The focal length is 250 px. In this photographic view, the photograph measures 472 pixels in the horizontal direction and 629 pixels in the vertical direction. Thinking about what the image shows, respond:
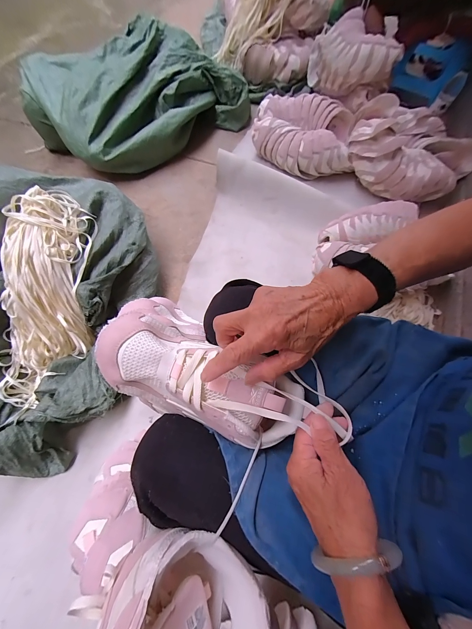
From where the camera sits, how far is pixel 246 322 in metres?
0.23

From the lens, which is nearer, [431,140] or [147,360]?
[147,360]

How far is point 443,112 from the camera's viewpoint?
1222 millimetres

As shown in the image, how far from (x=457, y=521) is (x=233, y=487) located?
0.611ft

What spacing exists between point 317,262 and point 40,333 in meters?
0.80

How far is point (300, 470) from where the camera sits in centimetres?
21.6

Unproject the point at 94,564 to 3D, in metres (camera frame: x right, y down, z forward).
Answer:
(-0.170, 0.302, 0.279)

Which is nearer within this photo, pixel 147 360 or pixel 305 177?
pixel 147 360

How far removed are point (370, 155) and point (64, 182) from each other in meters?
1.02

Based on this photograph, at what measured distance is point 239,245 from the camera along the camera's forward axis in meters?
0.93

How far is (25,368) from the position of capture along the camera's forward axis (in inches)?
25.27

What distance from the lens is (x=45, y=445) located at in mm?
566

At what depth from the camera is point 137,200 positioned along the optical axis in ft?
3.35

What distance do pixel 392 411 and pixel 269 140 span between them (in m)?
1.11

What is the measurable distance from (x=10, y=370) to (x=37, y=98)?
3.297ft

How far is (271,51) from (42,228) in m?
1.32

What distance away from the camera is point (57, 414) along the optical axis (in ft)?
1.76

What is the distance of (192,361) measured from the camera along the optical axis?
256 millimetres

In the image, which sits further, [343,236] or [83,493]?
[343,236]

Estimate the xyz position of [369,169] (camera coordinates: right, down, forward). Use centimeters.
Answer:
(48.9, -53.2, 100.0)

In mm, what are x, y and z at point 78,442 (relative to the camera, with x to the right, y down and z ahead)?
(-414, 339, 628)

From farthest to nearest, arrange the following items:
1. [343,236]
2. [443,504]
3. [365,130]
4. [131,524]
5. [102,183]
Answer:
[365,130] > [343,236] > [102,183] > [131,524] > [443,504]

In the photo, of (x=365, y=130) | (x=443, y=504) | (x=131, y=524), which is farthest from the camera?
(x=365, y=130)
